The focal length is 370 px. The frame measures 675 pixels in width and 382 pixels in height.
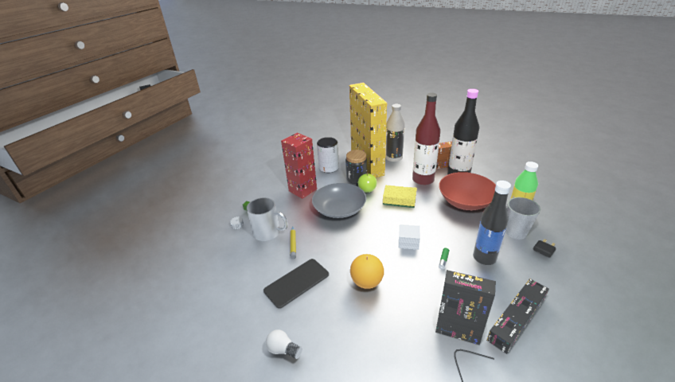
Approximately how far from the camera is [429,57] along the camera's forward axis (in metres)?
2.384

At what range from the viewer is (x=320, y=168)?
1.340m

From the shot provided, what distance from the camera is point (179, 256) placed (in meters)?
1.029

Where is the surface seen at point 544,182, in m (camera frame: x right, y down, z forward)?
(0.685, -0.028, 1.227)

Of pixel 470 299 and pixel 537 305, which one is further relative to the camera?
pixel 537 305

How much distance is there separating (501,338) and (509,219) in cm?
36.2

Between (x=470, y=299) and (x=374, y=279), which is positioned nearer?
(x=470, y=299)

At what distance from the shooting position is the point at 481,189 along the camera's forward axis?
1182mm

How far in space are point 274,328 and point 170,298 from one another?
11.21 inches

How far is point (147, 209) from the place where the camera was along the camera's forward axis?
1.212 meters

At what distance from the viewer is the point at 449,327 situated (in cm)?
77.6

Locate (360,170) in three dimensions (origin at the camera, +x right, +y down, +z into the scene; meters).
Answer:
(0.078, -0.068, 1.239)

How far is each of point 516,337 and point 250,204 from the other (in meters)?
0.731

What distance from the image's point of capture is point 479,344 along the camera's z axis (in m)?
0.773

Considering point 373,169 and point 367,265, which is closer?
point 367,265

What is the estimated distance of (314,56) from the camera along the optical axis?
8.325 ft

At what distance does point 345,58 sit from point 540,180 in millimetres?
1606
